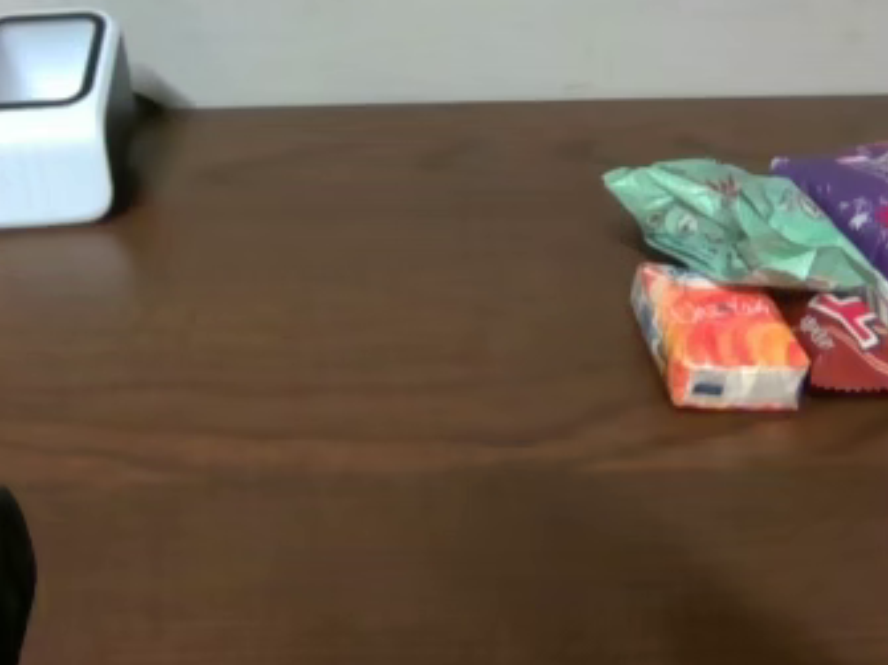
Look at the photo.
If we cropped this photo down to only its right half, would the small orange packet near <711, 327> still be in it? yes
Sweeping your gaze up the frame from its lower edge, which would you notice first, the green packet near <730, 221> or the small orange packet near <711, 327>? the small orange packet
